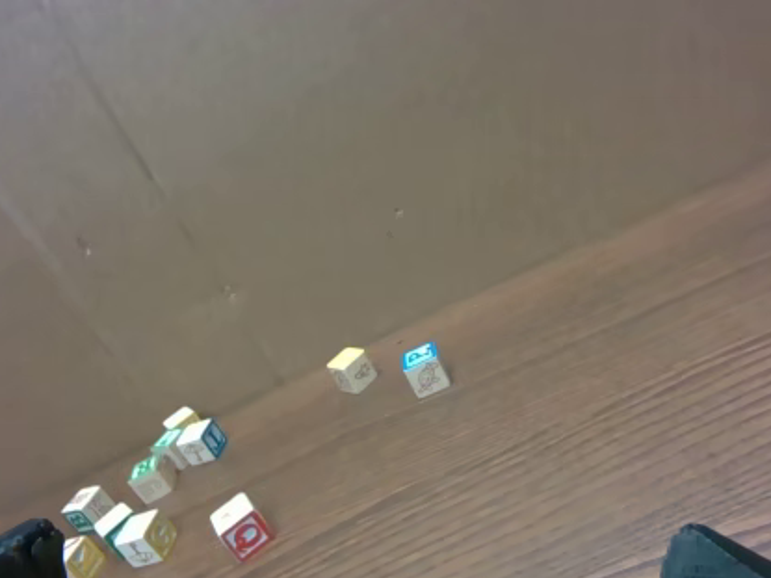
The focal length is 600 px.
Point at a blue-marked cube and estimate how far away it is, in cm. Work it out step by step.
Position in the image: (205, 439)
Edge pixels: (179, 453), (222, 431)
Apparent span = √((222 − 179)² + (453 − 431)²) = 48 px
Physical span ≈ 4.5 cm
Distance from the camera = focal length × physical span ÷ apparent span = 600 × 4.5 ÷ 48 = 56.2 cm
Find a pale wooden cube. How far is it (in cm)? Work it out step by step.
Position in the image: (147, 538)
Edge pixels: (128, 520), (164, 557)
Apparent span = √((164 − 128)² + (557 − 520)²) = 52 px
Physical span ≈ 4.2 cm
Distance from the camera = focal length × physical span ÷ apparent span = 600 × 4.2 ÷ 52 = 48.5 cm
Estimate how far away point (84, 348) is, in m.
0.646
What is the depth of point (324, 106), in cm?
55.3
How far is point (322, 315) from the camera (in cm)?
63.8
